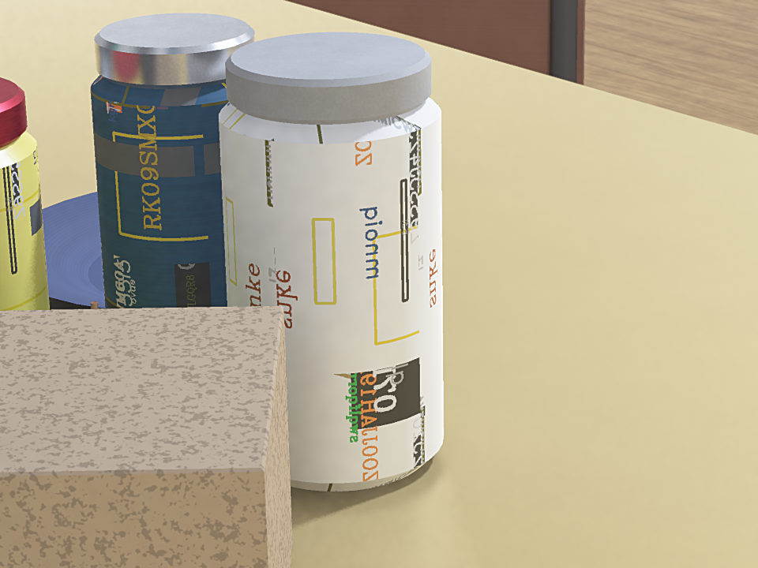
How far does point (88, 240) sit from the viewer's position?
94.7 centimetres

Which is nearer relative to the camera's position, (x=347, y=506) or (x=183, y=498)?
(x=183, y=498)

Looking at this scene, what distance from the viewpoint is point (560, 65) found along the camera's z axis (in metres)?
2.089

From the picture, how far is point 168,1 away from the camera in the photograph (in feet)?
4.753

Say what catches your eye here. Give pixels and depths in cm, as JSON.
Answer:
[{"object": "jar", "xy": [341, 244], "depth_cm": 68.0}]

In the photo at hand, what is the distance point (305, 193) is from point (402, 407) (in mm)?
85

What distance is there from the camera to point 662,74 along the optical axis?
4.950 m

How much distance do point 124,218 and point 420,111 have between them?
0.128 meters

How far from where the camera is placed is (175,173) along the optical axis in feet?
2.427

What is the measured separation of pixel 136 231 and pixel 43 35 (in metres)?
0.641

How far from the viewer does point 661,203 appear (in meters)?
1.008

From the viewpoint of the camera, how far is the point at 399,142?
676mm

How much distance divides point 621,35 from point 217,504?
487.4 centimetres

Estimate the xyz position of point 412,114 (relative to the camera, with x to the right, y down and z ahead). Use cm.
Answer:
(1.1, -5.6, 68.4)

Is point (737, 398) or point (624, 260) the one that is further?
point (624, 260)

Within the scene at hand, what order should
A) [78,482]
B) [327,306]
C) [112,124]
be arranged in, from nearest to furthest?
[78,482] → [327,306] → [112,124]

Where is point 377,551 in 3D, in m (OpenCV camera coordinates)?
(0.000, 0.087, 0.675)

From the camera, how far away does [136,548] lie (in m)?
0.547
